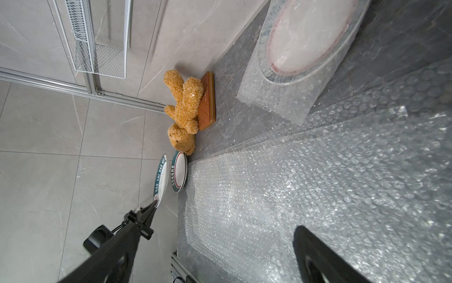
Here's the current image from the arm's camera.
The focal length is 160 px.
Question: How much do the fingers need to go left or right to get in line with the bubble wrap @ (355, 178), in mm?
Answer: Close to 184 mm to the right.

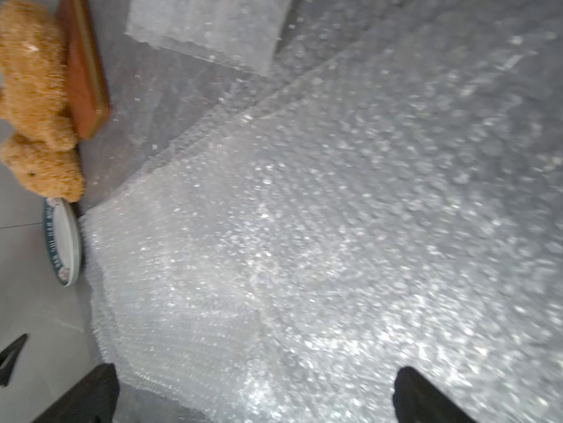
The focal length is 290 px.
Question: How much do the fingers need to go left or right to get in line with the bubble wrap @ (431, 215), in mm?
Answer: Close to 99 mm to the right.

